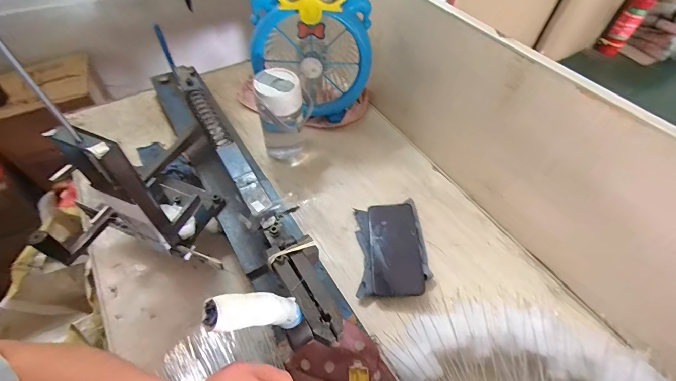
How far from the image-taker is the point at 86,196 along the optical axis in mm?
685

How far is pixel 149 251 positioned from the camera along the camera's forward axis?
539 mm

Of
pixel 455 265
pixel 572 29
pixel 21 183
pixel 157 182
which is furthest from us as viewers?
pixel 572 29

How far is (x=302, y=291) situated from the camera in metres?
0.34

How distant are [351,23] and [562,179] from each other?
16.78 inches

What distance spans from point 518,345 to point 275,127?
51.1cm

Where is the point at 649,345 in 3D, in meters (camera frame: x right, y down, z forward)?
(0.395, 0.196, 0.422)

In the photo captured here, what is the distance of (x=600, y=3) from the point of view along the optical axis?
6.627ft

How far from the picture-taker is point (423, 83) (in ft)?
2.13

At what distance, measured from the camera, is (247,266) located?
1.588ft

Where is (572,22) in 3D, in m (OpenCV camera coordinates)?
(1.398, -0.997, 1.985)

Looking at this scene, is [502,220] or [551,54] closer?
[502,220]

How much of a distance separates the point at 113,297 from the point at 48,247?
12.7cm

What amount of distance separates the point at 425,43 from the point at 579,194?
35.0 cm

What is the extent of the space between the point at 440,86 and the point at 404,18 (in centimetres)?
13.7

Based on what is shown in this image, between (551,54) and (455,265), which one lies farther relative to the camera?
(551,54)

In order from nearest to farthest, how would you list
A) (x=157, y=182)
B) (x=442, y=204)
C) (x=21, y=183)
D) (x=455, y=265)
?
(x=157, y=182) → (x=455, y=265) → (x=442, y=204) → (x=21, y=183)

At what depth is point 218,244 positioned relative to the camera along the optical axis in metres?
0.57

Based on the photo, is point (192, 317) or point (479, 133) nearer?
point (192, 317)

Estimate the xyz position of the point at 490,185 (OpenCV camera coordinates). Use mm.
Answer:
(270, -9, 590)

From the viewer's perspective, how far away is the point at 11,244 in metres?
0.97

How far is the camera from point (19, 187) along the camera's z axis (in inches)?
35.98

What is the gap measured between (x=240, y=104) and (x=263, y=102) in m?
0.28
